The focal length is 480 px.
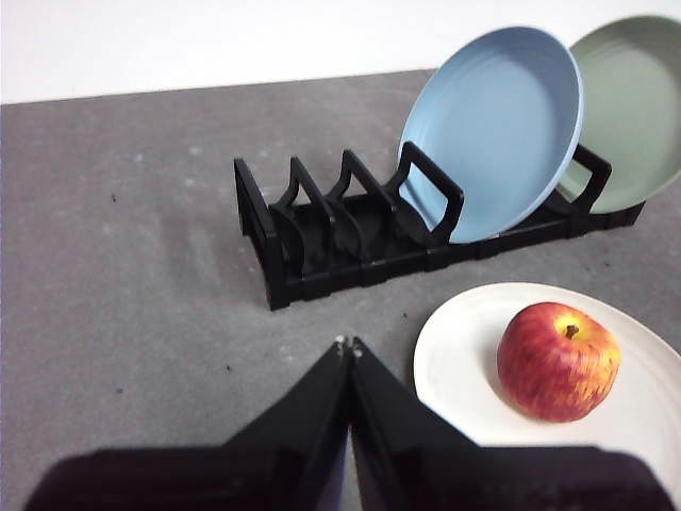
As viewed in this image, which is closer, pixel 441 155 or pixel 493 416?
pixel 493 416

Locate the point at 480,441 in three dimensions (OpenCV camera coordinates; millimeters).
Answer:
(85, 120, 313)

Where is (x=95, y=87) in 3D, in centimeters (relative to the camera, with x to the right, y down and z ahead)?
(-35.7, -23.8, 68.5)

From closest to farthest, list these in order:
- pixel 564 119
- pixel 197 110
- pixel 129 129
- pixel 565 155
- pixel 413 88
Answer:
1. pixel 565 155
2. pixel 564 119
3. pixel 129 129
4. pixel 197 110
5. pixel 413 88

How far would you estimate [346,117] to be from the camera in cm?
67.9

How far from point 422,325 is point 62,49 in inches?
23.79

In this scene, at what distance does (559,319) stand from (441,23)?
2.151 ft

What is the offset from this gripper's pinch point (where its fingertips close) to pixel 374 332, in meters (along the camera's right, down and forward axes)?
(0.020, 0.034, 0.251)

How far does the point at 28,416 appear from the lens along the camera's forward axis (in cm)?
31.4

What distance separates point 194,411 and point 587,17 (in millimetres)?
959

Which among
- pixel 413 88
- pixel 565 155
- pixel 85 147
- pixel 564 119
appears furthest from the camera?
pixel 413 88

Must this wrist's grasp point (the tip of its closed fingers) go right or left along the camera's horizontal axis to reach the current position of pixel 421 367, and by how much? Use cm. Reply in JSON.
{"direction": "right", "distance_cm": 5.2}

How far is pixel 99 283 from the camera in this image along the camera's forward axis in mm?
408

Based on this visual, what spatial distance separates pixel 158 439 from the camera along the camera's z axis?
0.308 m

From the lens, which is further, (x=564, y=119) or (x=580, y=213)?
(x=580, y=213)

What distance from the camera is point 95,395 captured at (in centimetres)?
32.9

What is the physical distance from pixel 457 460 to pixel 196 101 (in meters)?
0.720

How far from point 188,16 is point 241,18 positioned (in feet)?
0.236

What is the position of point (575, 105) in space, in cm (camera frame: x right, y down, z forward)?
(17.4, -11.6, 37.4)

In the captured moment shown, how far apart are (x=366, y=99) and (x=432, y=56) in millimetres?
196

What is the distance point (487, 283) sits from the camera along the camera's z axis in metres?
0.435

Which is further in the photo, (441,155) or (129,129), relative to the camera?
(129,129)

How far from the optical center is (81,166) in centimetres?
54.4

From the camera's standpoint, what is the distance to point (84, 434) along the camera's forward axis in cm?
30.7

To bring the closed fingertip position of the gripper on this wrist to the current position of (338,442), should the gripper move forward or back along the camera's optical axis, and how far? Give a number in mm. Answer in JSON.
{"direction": "back", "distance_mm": 27}

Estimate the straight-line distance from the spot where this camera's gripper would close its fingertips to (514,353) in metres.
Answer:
0.216

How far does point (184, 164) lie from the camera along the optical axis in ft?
1.839
